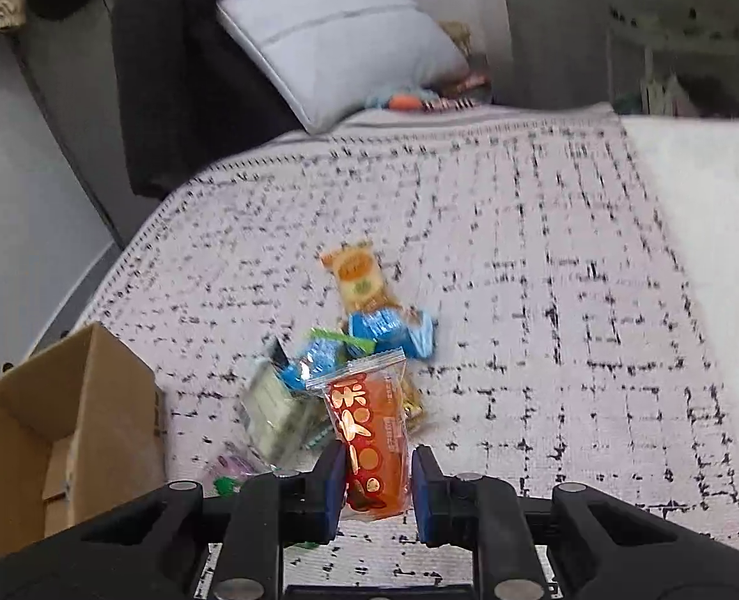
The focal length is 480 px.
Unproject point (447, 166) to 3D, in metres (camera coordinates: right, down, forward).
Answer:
(0.086, -0.149, 0.512)

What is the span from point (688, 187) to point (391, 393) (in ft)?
1.367

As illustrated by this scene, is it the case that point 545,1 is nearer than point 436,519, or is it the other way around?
point 436,519

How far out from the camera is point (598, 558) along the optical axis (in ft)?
0.189

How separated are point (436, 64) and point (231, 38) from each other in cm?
34.0

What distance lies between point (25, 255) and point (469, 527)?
159.8 centimetres

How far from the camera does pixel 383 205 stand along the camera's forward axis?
491mm

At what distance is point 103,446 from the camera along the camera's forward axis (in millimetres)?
258

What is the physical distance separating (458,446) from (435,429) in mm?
20

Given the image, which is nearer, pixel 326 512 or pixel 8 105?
pixel 326 512

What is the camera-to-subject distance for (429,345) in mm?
318

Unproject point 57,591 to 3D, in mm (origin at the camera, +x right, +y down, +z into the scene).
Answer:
(-43, 38, 45)

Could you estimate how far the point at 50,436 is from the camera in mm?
370

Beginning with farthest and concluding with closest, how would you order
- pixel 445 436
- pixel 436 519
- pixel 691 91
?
1. pixel 691 91
2. pixel 445 436
3. pixel 436 519

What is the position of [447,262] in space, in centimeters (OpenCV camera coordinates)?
(6.5, -3.2, 39.2)

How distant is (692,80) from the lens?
0.659 m

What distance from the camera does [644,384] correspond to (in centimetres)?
25.9

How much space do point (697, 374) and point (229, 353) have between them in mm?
361

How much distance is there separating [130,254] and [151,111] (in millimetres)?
223

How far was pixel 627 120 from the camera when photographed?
1.614ft

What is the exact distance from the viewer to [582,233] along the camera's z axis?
1.201 ft

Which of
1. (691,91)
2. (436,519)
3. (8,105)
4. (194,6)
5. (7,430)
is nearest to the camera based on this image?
(436,519)

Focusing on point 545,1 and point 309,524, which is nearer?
point 309,524
